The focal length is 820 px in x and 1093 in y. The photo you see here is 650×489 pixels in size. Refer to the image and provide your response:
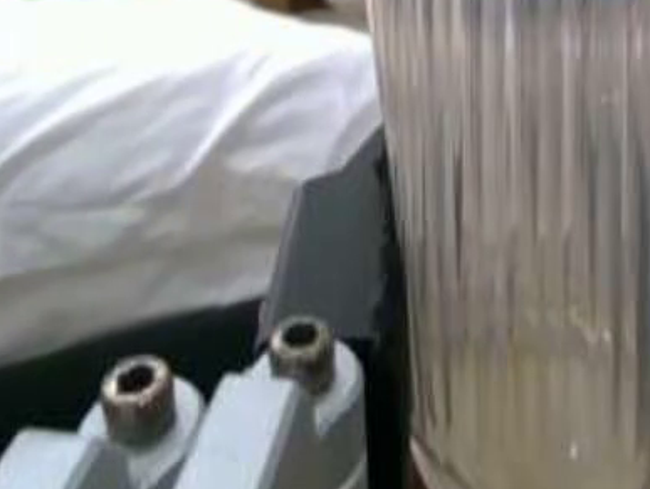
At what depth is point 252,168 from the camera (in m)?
1.03

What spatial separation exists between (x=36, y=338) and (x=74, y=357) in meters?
0.04

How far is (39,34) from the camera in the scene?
130.3cm

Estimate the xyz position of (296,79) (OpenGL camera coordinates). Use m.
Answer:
(-0.034, 0.162, -1.078)

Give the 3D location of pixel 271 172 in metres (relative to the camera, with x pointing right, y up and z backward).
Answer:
(-0.063, 0.068, -1.038)

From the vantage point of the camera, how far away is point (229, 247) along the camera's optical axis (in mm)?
1045

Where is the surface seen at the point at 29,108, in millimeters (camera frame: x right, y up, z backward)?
(-319, 114, -947)

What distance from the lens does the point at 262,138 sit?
1.04 meters

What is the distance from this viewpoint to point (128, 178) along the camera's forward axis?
0.97 metres

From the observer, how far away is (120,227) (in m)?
0.97

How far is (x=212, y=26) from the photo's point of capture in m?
1.24

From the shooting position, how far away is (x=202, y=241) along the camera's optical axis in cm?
102.3

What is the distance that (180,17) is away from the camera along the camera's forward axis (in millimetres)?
1360
